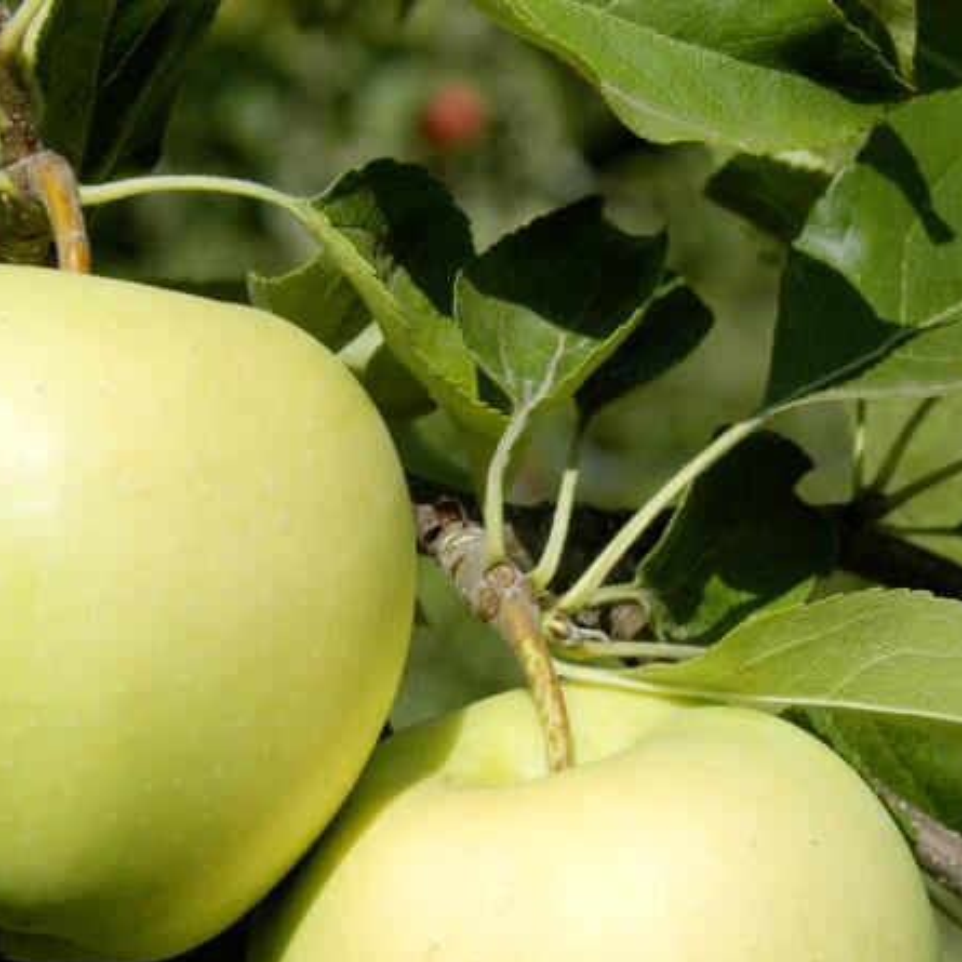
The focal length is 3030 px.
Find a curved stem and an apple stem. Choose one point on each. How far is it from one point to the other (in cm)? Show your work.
Curved stem: at (651, 511), depth: about 35.0 cm
Apple stem: at (502, 612), depth: about 33.8 cm
Offset across the image: about 2.1 cm
Depth offset = 35.0 - 33.8 = 1.2 cm
Total distance = sqrt(offset across the image^2 + depth offset^2) = sqrt(2.1^2 + 1.2^2) = 2.4 cm
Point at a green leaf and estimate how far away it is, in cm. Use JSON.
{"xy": [906, 677], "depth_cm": 32.5}
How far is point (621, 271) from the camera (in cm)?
35.9
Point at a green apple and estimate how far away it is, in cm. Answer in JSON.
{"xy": [35, 604], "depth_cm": 29.0}
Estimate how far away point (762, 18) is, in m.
0.324
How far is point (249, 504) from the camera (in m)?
0.300
